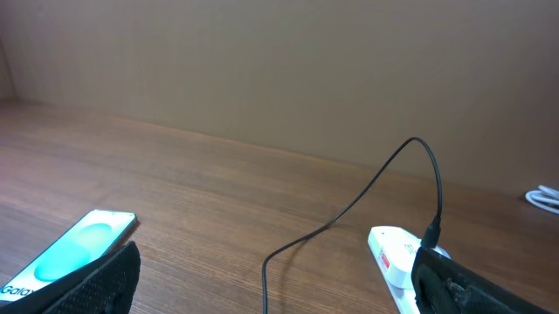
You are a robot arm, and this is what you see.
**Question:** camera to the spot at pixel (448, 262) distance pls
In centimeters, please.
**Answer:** 7.8 cm from the camera.

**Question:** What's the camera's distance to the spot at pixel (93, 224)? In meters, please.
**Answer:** That's 0.362 m.

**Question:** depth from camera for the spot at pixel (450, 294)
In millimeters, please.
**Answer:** 75 mm or so.

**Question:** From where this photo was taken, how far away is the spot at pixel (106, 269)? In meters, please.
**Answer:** Looks like 0.076 m.

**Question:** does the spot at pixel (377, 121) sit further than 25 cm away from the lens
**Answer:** Yes.

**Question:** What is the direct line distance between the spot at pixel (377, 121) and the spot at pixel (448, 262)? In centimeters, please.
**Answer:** Straight line: 53.2 cm.

